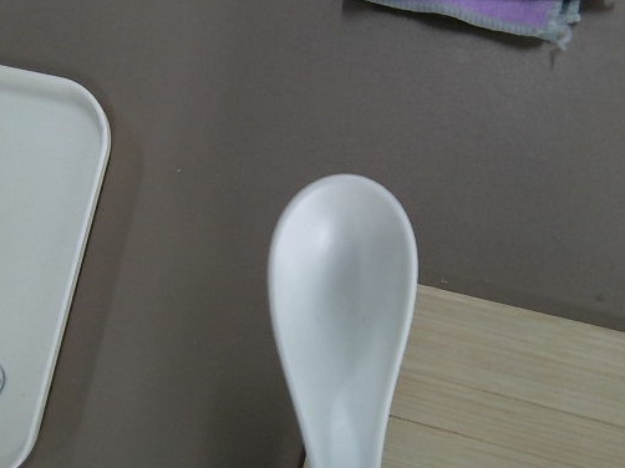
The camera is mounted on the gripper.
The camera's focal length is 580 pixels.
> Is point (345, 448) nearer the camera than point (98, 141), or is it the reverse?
point (345, 448)
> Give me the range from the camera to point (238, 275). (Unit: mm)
302
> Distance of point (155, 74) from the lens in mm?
314
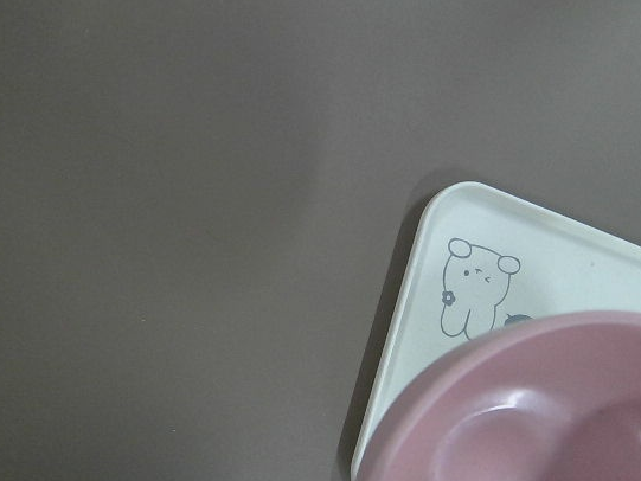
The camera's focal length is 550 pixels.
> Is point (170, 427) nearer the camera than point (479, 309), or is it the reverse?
point (170, 427)
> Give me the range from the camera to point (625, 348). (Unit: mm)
198
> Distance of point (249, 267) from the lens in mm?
314
